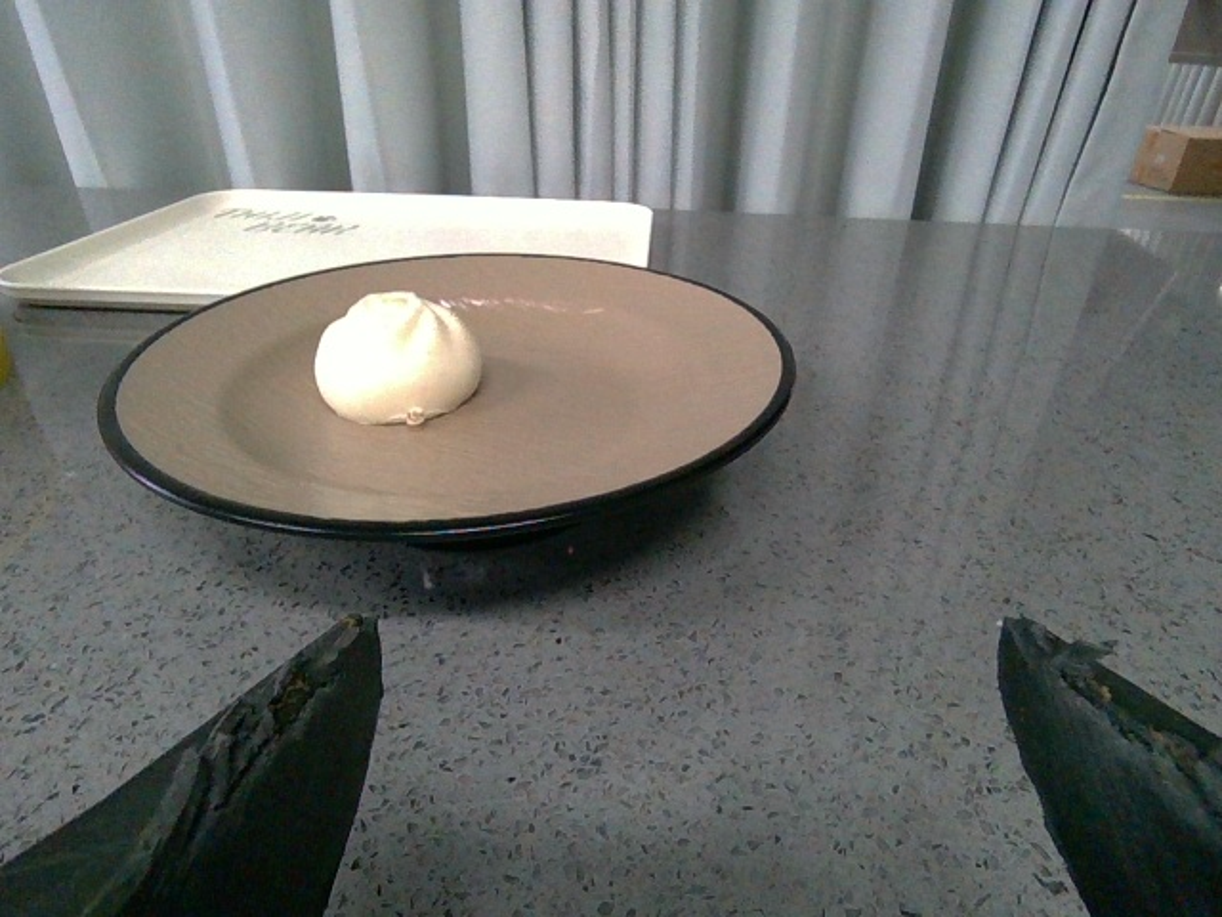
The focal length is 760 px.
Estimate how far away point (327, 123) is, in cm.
69.9
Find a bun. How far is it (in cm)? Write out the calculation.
Pixel: (398, 356)
Edges: (316, 358), (482, 358)
Span in pixels = 482 - 316 = 166 px
Actual span ~ 5.6 cm
Depth = focal length * actual span / span in pixels = 760 * 5.6 / 166 = 25.6 cm
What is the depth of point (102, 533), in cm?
24.4
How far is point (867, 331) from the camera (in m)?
0.42
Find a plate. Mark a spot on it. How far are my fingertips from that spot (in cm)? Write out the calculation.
Where the fingertips would meet: at (671, 638), depth ~ 10.0 cm
Plate: at (631, 383), depth ~ 29.2 cm
Forward = object depth - fingertip depth = 29.2 - 10.0 = 19.2 cm
Right of the fingertips ~ -0.1 cm
Down from the fingertips ~ -5.5 cm
Straight-line distance = sqrt(forward**2 + right**2 + down**2) = sqrt(19.2**2 + (-0.1)**2 + (-5.5)**2) = 20.0 cm
